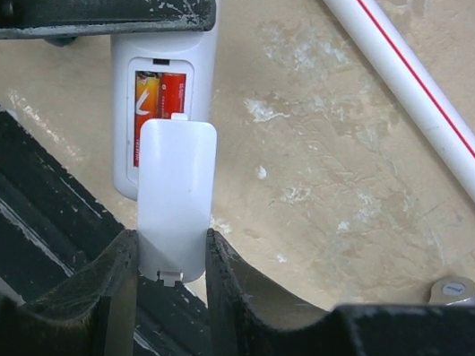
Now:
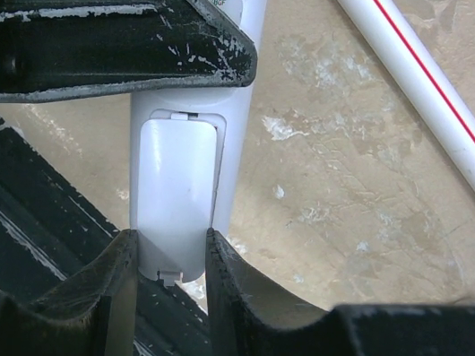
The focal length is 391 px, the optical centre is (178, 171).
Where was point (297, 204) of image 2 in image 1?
[279, 184]
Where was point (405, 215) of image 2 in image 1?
[384, 195]
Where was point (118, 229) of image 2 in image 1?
[108, 211]
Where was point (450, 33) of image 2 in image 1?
[422, 19]
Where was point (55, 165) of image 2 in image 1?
[47, 147]
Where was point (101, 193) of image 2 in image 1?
[91, 173]
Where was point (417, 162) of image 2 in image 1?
[394, 143]
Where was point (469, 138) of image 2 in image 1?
[441, 116]
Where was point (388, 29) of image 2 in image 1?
[360, 12]
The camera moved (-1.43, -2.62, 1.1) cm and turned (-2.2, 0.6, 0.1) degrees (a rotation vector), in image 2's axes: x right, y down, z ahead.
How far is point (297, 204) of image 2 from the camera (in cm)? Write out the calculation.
In image 1: (279, 184)
Lens distortion: small
With the camera's turn undone = (279, 184) rotated by (2.2, -0.6, -0.1) degrees = (275, 169)
Disparity in y = 169 - 204 = -35 px
Pixels from centre = 169 - 171 = -2 px
Depth = (focal length * move down - pixels from centre * move ahead) / disparity = (391 * (-2.62) - (-2) * 1.1) / (-35) = (-1024.42 - (-2.2)) / (-35) = -1022.22 / (-35) = 29.2 cm
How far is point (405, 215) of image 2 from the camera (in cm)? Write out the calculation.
In image 1: (384, 195)
Lens distortion: small
With the camera's turn undone = (384, 195) rotated by (2.2, -0.6, -0.1) degrees = (379, 180)
Disparity in y = 180 - 215 = -35 px
Pixels from centre = 180 - 171 = 9 px
Depth = (focal length * move down - pixels from centre * move ahead) / disparity = (391 * (-2.62) - 9 * 1.1) / (-35) = (-1024.42 - 9.9) / (-35) = -1034.32 / (-35) = 29.6 cm
